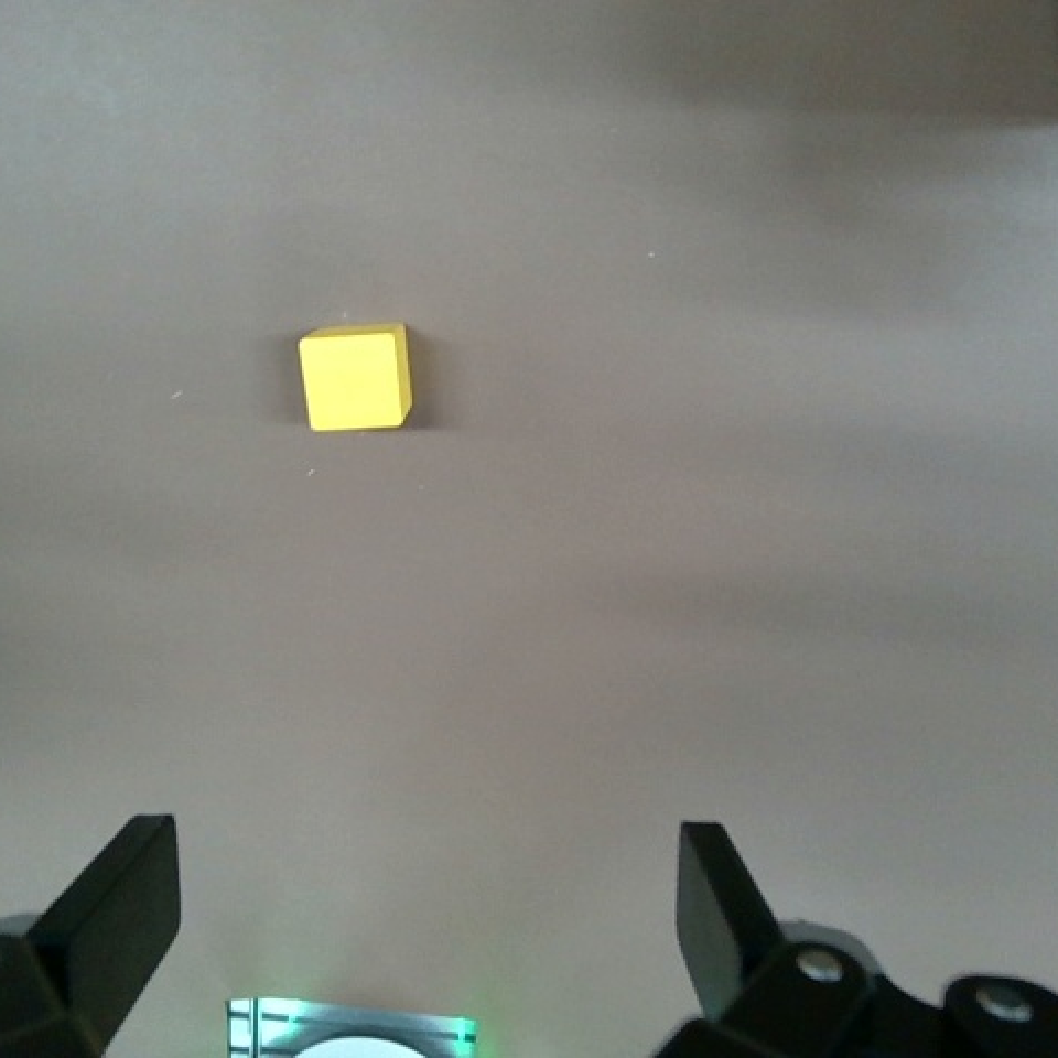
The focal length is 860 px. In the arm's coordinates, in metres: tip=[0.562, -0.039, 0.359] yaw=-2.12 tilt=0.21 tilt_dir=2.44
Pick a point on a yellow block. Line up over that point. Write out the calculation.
Yellow block: at (351, 364)
Going straight down, the gripper lands at: (486, 441)
Offset right in the picture ≈ -0.069 m
Offset up in the picture ≈ 0.052 m
Picture right, in the arm's axes = (cos(yaw), sin(yaw)) = (cos(-2.12), sin(-2.12)) = (-0.522, -0.853)
Picture up, in the arm's axes = (-sin(yaw), cos(yaw)) = (0.853, -0.522)
Move = offset right × picture right + offset up × picture up = -0.069 × (-0.522, -0.853) + 0.052 × (0.853, -0.522) = (0.080, 0.032) m
New position = tip + move = (0.562, -0.039) + (0.080, 0.032) = (0.642, -0.007) m
Distance to move = √(0.080² + 0.032²) = 0.086 m
Lined up before the move (within 0.02 m)? 0.086 ≥ 0.02, so no
